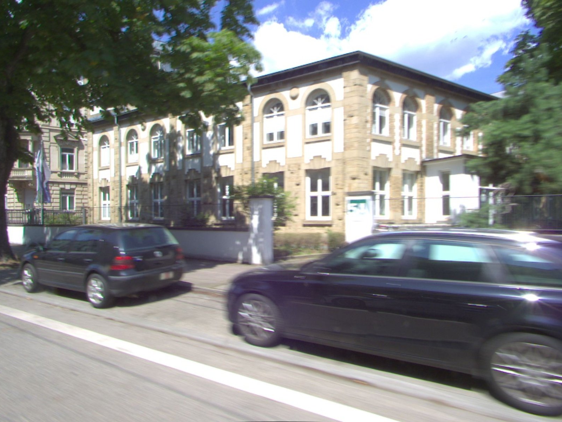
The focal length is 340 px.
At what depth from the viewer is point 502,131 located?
1043 centimetres

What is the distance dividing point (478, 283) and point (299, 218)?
12.0 meters

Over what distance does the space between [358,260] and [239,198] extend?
6.22 m

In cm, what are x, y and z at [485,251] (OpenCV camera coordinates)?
(185, 36, 312)

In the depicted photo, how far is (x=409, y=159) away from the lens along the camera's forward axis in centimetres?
1653

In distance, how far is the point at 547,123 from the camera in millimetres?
10160

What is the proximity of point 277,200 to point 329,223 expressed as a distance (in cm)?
518

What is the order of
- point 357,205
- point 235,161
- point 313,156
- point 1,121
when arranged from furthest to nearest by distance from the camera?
point 235,161 > point 313,156 > point 1,121 > point 357,205

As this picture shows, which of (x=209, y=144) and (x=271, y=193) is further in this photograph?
(x=209, y=144)

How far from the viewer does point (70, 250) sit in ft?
21.6

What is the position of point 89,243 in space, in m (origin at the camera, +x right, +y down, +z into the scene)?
(-3.64, 0.59, 6.51)

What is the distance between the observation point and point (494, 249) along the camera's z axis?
3.15 metres

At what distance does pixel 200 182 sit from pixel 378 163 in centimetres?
1039

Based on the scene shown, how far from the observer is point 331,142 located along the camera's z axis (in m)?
15.5

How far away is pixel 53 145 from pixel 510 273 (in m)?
37.3

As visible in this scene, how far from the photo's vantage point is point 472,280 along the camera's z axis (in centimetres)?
437

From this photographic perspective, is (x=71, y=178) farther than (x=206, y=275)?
Yes

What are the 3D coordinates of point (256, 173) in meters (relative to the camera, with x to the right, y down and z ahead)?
(-1.23, -1.80, 17.52)

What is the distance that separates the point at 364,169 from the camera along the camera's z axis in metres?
15.0

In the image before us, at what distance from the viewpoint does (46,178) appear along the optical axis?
62.9 ft

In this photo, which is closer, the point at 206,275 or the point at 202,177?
the point at 206,275

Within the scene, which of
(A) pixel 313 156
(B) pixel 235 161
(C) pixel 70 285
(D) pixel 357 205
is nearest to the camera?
(C) pixel 70 285

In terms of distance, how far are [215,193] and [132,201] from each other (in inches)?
297
